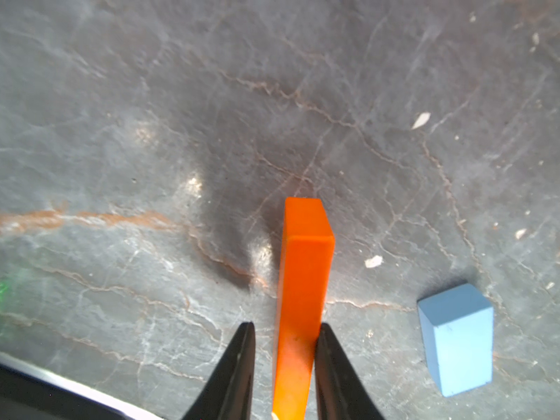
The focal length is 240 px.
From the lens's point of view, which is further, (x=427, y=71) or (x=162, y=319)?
(x=162, y=319)

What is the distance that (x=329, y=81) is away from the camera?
0.08 metres

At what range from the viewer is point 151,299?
107mm

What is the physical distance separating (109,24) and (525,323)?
0.24m

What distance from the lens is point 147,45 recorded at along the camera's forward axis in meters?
0.07

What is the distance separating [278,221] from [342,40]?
63mm

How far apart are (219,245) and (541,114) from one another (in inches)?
5.30

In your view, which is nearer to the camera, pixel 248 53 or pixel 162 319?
pixel 248 53

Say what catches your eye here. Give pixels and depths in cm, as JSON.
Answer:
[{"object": "orange block", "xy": [306, 276], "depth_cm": 7.2}, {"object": "desk", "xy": [162, 127], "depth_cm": 7.8}]

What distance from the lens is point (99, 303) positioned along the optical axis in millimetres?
106

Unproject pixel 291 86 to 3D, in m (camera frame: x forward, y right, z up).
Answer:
(0.076, 0.004, 0.038)

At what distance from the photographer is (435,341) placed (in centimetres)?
11.5

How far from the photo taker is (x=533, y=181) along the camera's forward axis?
0.324 ft

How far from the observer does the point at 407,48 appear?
0.07m

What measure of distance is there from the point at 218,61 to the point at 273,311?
102 mm

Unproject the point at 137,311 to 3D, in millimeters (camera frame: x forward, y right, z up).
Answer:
(109, -65, -43)

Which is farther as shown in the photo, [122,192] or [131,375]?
[131,375]

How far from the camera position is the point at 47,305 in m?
0.10
